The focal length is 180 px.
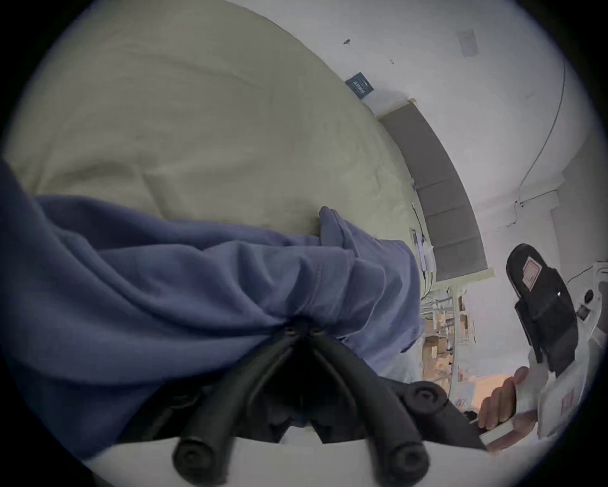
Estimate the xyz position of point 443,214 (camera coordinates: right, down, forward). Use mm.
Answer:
(686, -147, 710)

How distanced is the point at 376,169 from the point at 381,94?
41.06 inches

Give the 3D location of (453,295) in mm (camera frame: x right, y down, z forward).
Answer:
(839, 292, 760)

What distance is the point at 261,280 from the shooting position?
3.62 inches

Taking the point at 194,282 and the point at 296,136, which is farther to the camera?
the point at 296,136

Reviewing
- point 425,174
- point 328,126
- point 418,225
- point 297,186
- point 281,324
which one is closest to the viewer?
point 281,324

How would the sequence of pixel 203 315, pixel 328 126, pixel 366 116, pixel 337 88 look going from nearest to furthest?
1. pixel 203 315
2. pixel 328 126
3. pixel 337 88
4. pixel 366 116

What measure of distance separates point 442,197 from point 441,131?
101.8 centimetres

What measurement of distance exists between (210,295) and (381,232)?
271 millimetres

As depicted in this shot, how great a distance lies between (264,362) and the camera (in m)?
0.065

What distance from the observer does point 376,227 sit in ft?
0.873

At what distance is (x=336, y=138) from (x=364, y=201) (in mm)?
104

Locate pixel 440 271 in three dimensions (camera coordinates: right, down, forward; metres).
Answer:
(0.652, 0.131, 0.702)

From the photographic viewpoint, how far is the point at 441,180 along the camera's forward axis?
0.720 meters

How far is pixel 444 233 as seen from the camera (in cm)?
70.3

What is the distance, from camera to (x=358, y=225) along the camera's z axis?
221 millimetres

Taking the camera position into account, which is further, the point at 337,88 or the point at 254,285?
the point at 337,88

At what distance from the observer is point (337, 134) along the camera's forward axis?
0.797 feet

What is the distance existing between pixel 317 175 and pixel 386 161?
1.487 feet

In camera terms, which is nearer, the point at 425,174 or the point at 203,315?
the point at 203,315

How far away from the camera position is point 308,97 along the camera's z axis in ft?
0.689

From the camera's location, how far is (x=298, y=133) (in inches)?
6.48
